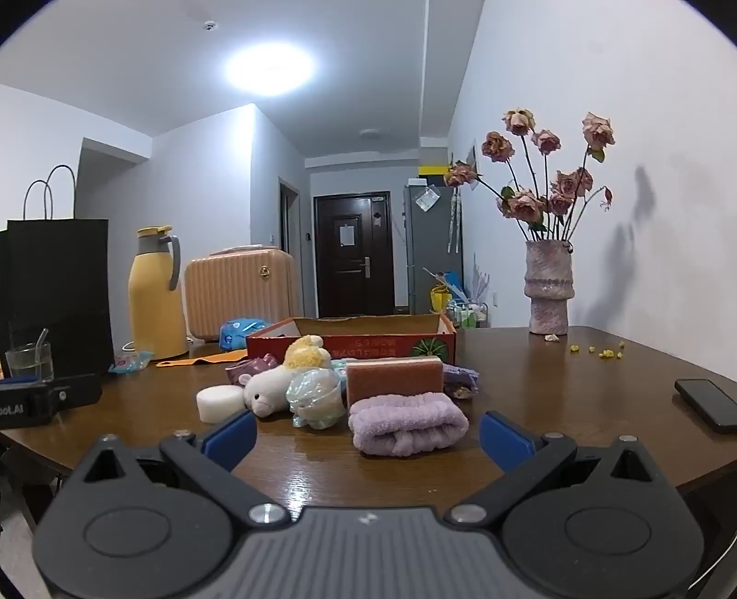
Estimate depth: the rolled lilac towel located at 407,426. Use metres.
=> Approximately 0.288 metres.
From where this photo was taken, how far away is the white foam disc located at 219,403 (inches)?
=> Around 14.3 inches.
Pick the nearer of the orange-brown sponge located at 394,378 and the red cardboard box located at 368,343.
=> Looks like the orange-brown sponge.
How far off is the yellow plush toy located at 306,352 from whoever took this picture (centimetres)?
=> About 40.7 centimetres.
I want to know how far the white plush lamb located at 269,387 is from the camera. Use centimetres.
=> Around 38.1 centimetres.
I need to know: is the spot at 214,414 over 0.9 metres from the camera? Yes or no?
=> No
